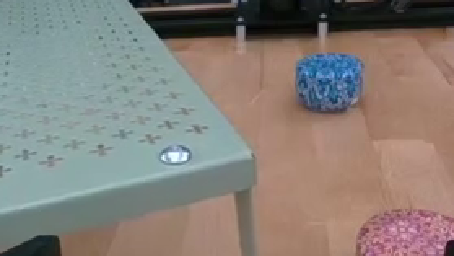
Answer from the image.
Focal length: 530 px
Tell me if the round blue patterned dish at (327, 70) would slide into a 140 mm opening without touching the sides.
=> yep
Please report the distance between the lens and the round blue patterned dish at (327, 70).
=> 0.49 m
